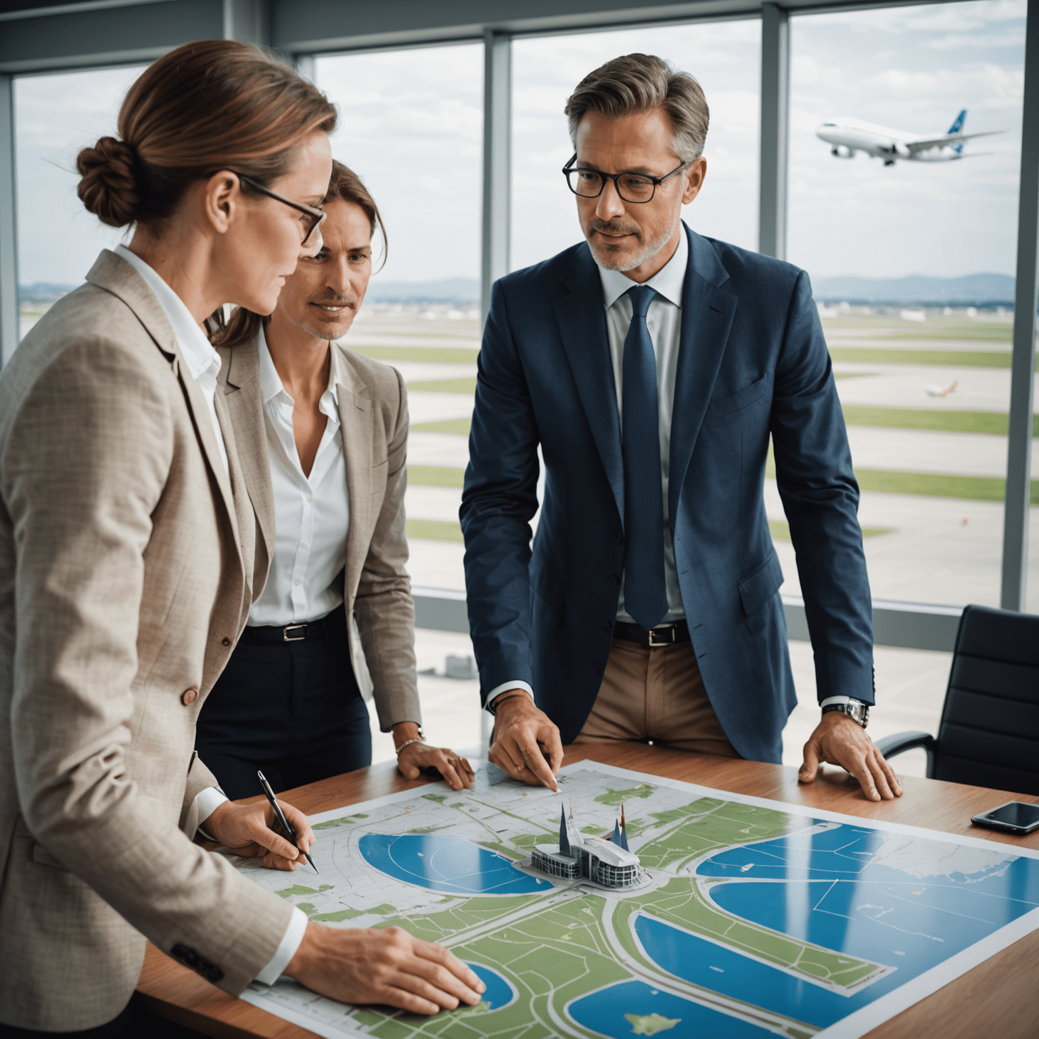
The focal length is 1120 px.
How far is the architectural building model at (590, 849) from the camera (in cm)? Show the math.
Endpoints: (532, 849), (641, 881)
Actual size ≈ 16.0 cm
Size in the image = √((641 - 532)² + (881 - 849)²) = 114 px
Distance = focal length · actual size / size in the image = 1120 · 16.0 / 114 = 157.2 cm
